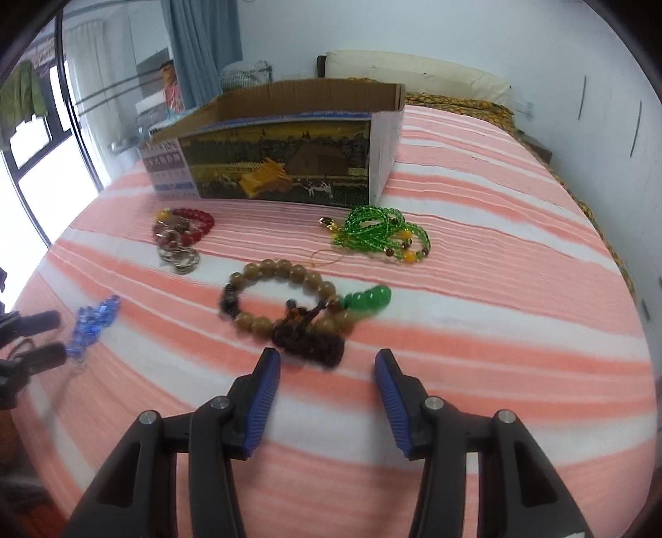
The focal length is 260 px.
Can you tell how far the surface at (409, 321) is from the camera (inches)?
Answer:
It's about 5.5 inches away.
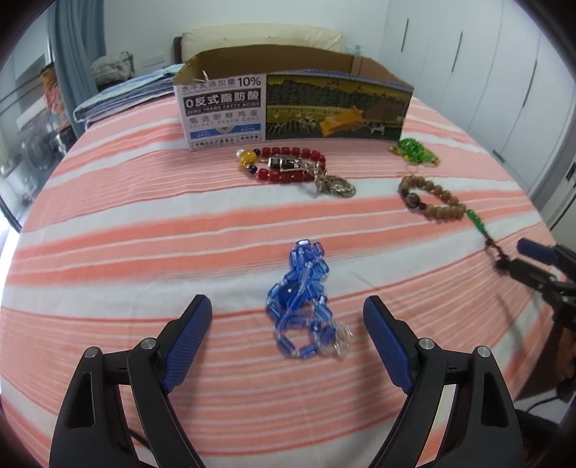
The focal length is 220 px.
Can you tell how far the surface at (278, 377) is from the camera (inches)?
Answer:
It's about 3.9 inches away.
